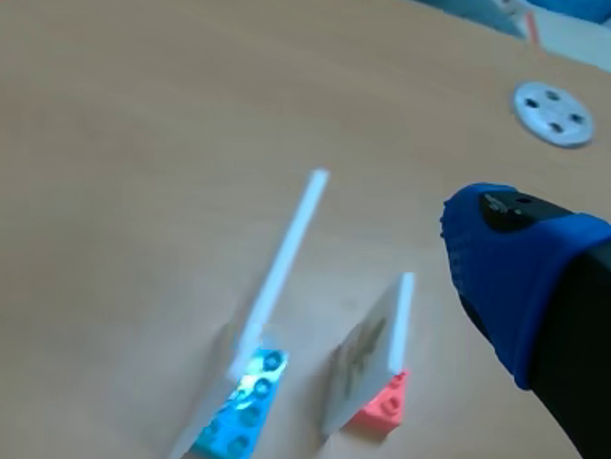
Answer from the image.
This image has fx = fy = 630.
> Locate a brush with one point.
can't see any brush
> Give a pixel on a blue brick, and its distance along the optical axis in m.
(245, 406), 0.332 m
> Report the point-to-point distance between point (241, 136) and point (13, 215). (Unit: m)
0.164 m
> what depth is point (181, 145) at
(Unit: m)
0.426 m
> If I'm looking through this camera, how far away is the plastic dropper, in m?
no plastic dropper visible
